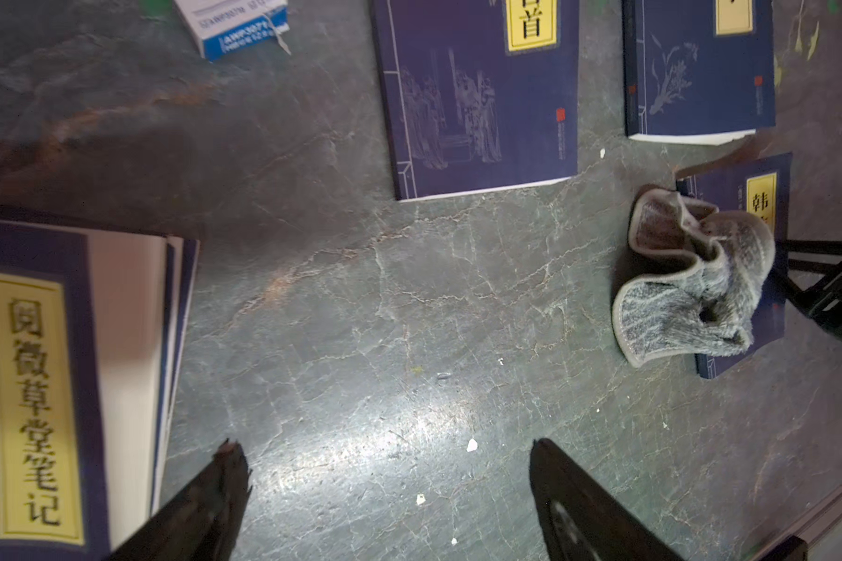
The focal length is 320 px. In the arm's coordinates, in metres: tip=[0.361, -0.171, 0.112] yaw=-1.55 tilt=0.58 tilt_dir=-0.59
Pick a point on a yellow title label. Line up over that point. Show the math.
Yellow title label: at (525, 38)
Spot straight below the gripper: (331, 367)
Gap right in the picture ≈ 0.120 m
Gap up in the picture ≈ 0.195 m
Picture right, in the arm's axes = (cos(yaw), sin(yaw)) = (cos(-1.55), sin(-1.55)) = (0.021, -1.000)
Picture up, in the arm's axes = (-sin(yaw), cos(yaw)) = (1.000, 0.021)
Move = gap right × picture right + gap up × picture up = 0.120 × (0.021, -1.000) + 0.195 × (1.000, 0.021) = (0.198, -0.116) m
New position = tip + move = (0.361, -0.171) + (0.198, -0.116) = (0.559, -0.287) m
Length of the move = √(0.198² + (-0.116)²) = 0.229 m
Lined up before moving (within 0.02 m)? 0.229 ≥ 0.02, so no
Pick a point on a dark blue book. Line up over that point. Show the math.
Dark blue book: at (750, 185)
Spot straight below the gripper: (331, 367)
Gap right in the picture ≈ 0.391 m
Gap up in the picture ≈ 0.131 m
Picture right, in the arm's axes = (cos(yaw), sin(yaw)) = (cos(-1.55), sin(-1.55)) = (0.021, -1.000)
Picture up, in the arm's axes = (-sin(yaw), cos(yaw)) = (1.000, 0.021)
Move = gap right × picture right + gap up × picture up = 0.391 × (0.021, -1.000) + 0.131 × (1.000, 0.021) = (0.139, -0.388) m
New position = tip + move = (0.361, -0.171) + (0.139, -0.388) = (0.500, -0.559) m
Length of the move = √(0.139² + (-0.388)²) = 0.412 m
Lined up before moving (within 0.02 m)? 0.412 ≥ 0.02, so no
